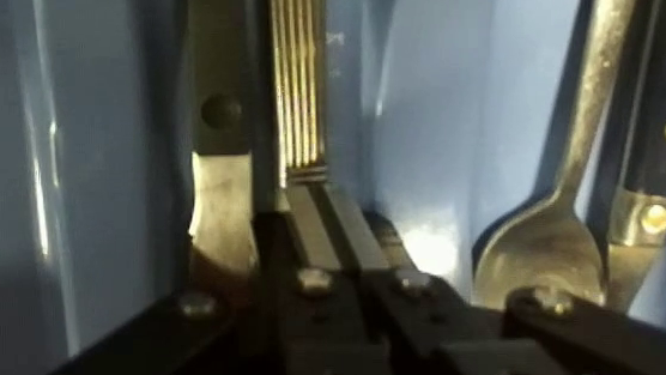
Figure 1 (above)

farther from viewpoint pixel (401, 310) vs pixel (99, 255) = pixel (99, 255)
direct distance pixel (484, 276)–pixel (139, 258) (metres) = 0.08
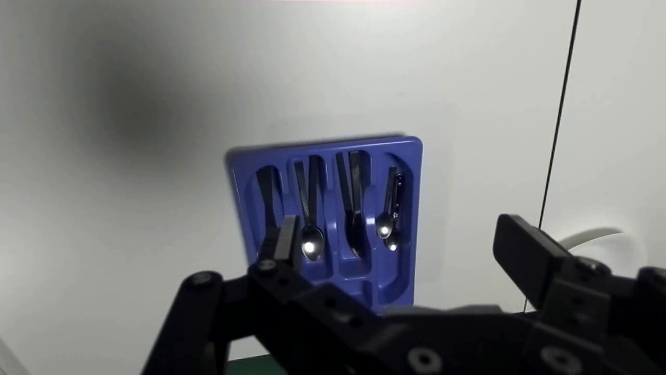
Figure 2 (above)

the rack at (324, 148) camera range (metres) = 0.52
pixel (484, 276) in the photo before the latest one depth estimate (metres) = 0.19
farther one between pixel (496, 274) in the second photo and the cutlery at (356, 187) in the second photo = pixel (496, 274) in the second photo
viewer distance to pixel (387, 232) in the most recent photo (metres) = 0.60
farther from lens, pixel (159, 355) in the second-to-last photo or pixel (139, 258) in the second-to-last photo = pixel (139, 258) in the second-to-last photo
